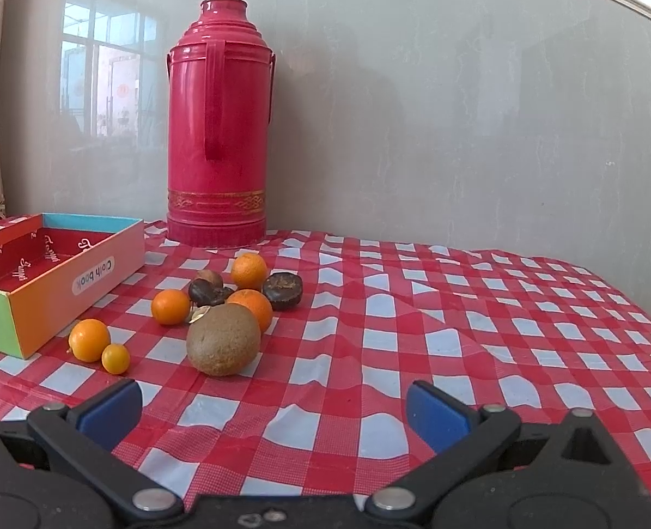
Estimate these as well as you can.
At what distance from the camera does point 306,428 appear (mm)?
The depth is 230 mm.
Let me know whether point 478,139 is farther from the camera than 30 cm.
yep
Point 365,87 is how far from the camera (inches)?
24.0 in.
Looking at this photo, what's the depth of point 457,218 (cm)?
The camera is 65.7 cm from point 457,218.
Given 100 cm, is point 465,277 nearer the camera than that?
yep
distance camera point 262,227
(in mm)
Roughly 597 mm from the viewpoint.
